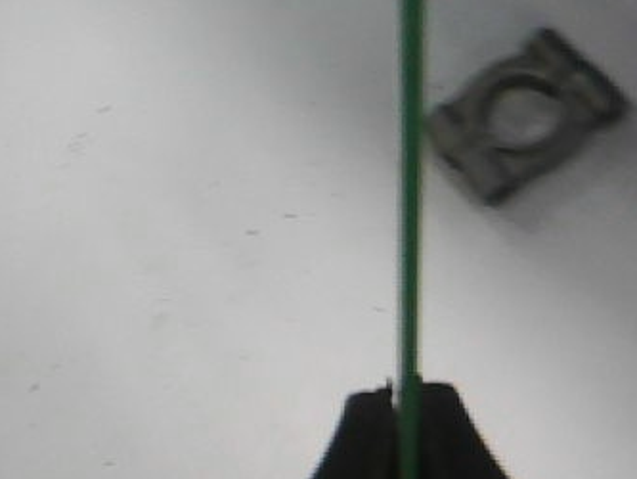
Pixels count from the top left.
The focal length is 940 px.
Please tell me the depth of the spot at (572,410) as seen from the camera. 10.6 inches
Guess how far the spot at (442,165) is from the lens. 12.0 inches
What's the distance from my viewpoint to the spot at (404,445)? 3.8 inches
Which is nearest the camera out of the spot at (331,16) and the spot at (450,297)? the spot at (450,297)
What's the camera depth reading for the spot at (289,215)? 12.6 inches
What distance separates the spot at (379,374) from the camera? 11.6 inches
